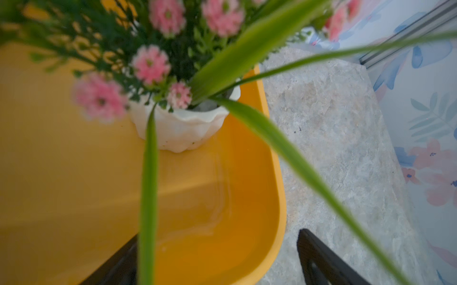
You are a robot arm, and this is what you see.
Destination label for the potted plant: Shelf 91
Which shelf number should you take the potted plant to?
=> The potted plant should go to shelf 91.
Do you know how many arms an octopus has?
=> An octopus has eight arms.
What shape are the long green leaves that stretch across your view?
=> They are long, thin and slightly curved, like blades of grass.
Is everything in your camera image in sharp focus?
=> No, the image is rather soft, and the leaves closest to the camera are blurry.
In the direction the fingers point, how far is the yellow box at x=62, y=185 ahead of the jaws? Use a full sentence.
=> Only counting the approach direction, the yellow box at x=62, y=185 is forward of the fingertip plane by 4.2cm.
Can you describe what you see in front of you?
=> I see an artificial-looking plant with pink flowers and green leaves in a white pot, set in a yellow-orange container. The container is on a grey, mottled surface, and there is a pale floral pattern off to the right. Two dark gripper tips show at the bottom edge of my view.
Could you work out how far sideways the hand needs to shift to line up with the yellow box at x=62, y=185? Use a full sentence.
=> Measured sideways from the fingers, the position of the yellow box at x=62, y=185 is 13.6cm left.
